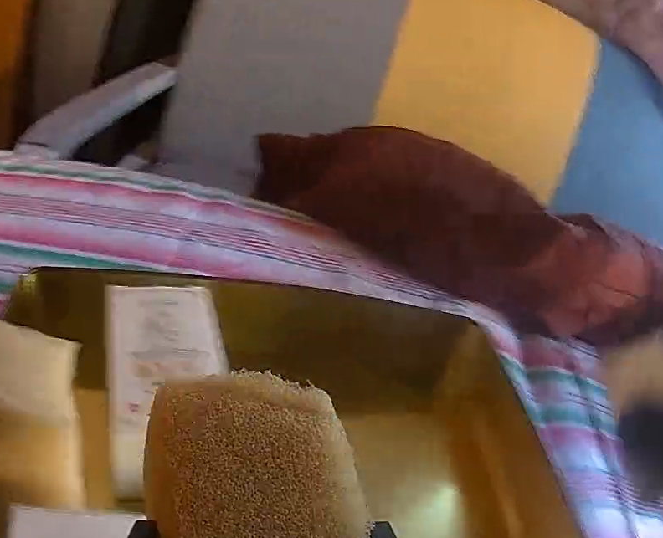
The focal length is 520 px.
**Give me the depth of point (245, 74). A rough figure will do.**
It's about 91 centimetres away.

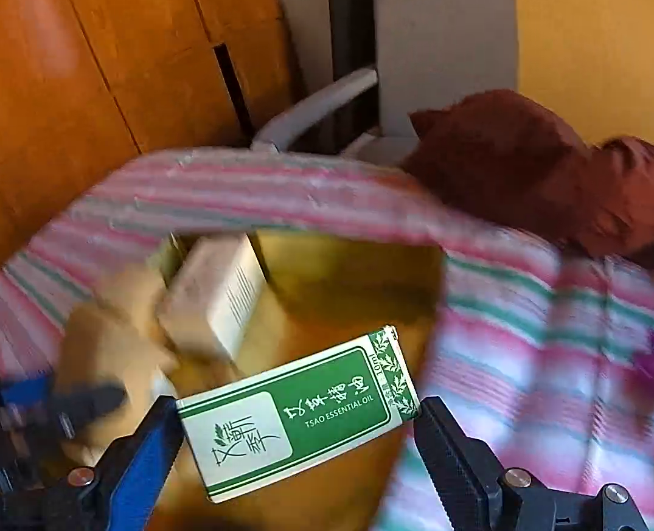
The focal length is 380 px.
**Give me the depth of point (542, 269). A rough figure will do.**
It's about 30 centimetres away.

